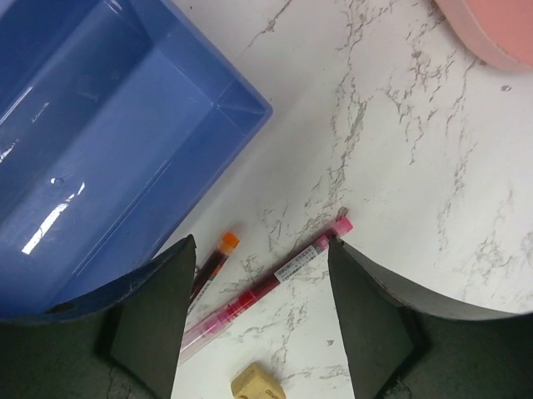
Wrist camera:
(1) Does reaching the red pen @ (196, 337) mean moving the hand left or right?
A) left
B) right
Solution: A
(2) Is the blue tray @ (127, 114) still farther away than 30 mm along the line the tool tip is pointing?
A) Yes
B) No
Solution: A
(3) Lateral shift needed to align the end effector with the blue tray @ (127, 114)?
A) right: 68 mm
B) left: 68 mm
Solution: B
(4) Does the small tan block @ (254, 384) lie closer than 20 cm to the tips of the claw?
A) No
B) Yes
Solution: B
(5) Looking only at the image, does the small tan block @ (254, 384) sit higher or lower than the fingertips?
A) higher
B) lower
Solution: B
